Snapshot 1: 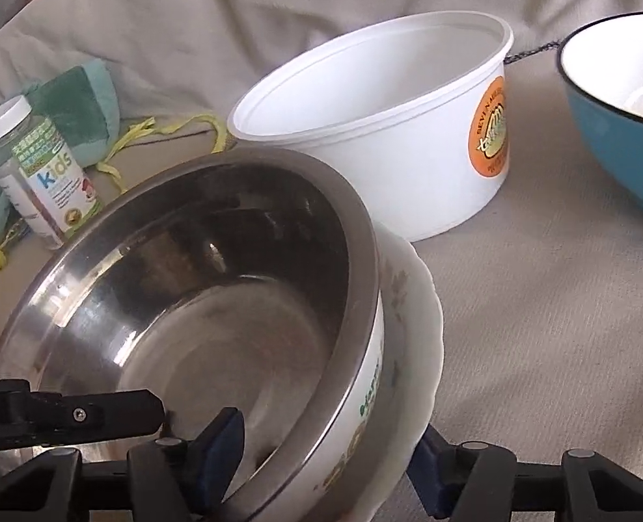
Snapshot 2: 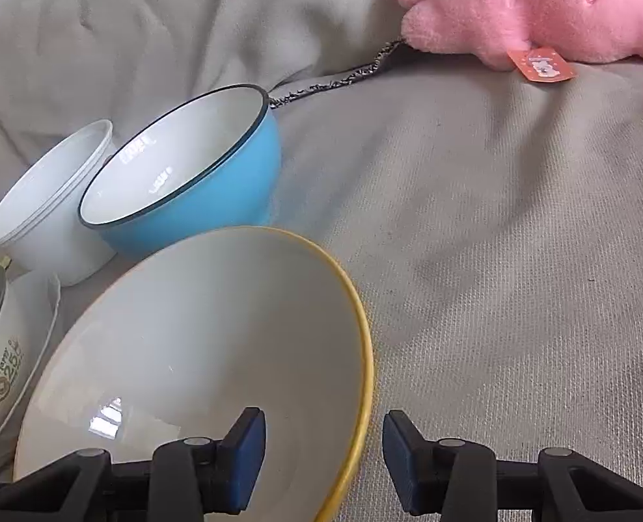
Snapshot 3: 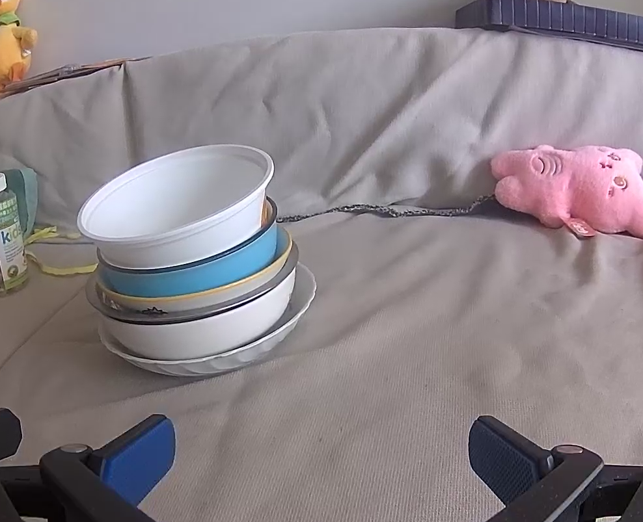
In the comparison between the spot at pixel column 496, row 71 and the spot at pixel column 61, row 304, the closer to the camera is the spot at pixel column 61, row 304.
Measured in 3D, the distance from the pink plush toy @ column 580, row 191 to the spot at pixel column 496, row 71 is 9 inches.
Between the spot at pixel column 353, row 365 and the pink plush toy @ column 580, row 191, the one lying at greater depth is the pink plush toy @ column 580, row 191.
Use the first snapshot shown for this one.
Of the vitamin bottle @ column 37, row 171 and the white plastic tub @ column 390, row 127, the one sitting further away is the vitamin bottle.
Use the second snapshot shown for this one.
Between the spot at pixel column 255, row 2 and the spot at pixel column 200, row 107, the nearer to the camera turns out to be the spot at pixel column 200, row 107.
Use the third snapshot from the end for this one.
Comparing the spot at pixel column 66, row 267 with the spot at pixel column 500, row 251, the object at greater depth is the spot at pixel column 500, row 251.
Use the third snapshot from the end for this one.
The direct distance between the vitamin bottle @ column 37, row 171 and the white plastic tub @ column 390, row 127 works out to 14 inches.
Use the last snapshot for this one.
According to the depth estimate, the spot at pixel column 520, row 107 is 26 inches from the camera.
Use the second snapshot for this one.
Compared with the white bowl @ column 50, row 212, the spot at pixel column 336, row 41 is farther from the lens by 5 inches.
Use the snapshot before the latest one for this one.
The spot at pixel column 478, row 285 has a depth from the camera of 8 inches.
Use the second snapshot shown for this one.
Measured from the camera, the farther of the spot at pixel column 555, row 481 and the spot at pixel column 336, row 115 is the spot at pixel column 336, row 115.
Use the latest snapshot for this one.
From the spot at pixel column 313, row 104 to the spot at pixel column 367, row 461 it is 21 inches.
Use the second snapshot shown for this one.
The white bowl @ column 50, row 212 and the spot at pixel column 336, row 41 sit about 12 inches from each other.
